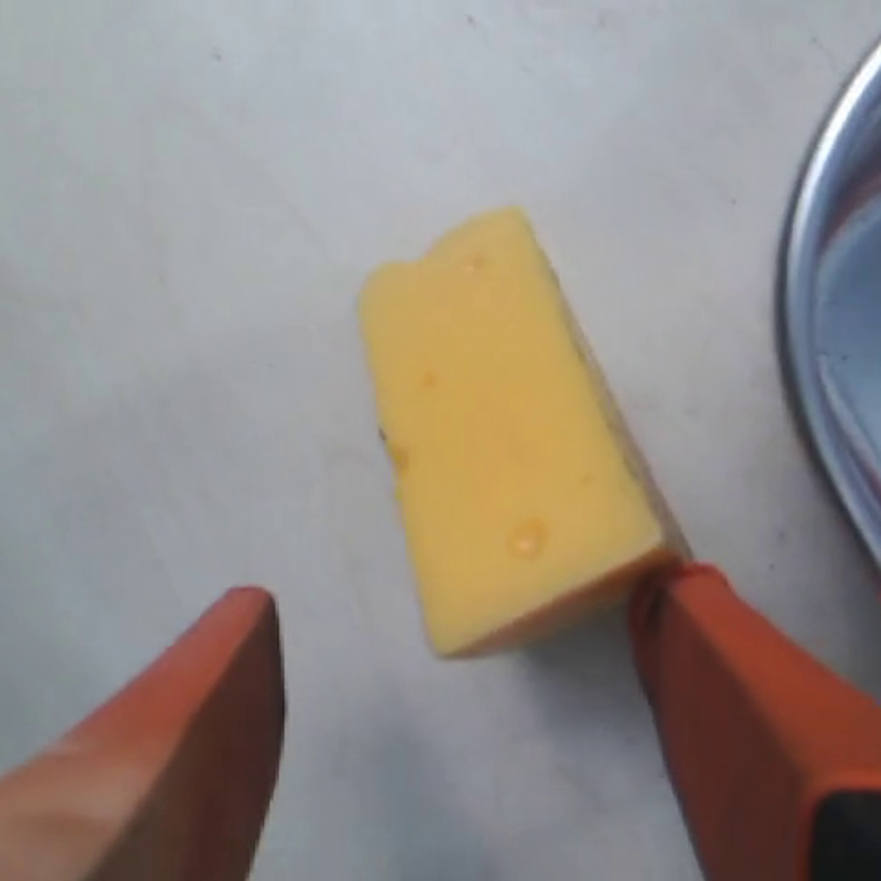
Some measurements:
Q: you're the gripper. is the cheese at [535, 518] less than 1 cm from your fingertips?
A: no
